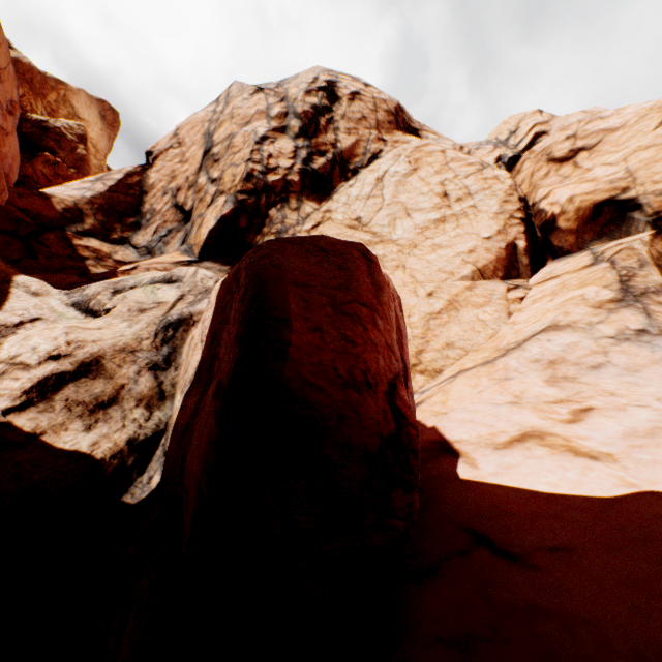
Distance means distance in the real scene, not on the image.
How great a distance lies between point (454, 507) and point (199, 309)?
4.88 meters

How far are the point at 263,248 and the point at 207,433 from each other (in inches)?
70.8

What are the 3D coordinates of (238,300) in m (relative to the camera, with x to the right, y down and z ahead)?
(-0.78, -0.26, 2.80)

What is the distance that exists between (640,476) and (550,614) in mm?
2152

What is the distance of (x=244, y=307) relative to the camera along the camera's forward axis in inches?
97.0

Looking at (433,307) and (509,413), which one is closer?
(509,413)

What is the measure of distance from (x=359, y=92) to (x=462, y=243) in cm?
1402

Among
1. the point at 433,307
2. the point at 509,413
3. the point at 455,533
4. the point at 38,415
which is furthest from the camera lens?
the point at 433,307

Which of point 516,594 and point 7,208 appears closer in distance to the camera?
point 516,594

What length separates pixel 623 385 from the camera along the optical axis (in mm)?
6227

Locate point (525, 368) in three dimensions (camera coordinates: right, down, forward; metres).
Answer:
(4.32, 0.84, 7.33)

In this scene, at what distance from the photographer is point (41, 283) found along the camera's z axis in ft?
29.7

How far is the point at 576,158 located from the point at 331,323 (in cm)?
1998

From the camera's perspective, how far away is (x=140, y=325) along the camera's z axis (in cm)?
568

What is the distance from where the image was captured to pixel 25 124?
39.0m

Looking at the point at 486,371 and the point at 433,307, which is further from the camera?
the point at 433,307

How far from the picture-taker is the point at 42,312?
8.02m

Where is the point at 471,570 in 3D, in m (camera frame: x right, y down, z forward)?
(1.23, 2.11, 2.91)

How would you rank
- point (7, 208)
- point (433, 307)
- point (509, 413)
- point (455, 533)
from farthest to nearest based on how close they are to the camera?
point (7, 208) → point (433, 307) → point (509, 413) → point (455, 533)

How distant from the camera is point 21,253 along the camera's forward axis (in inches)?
590

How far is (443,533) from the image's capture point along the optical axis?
3.39 meters

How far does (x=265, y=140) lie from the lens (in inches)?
707

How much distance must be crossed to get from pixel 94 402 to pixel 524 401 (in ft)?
22.4
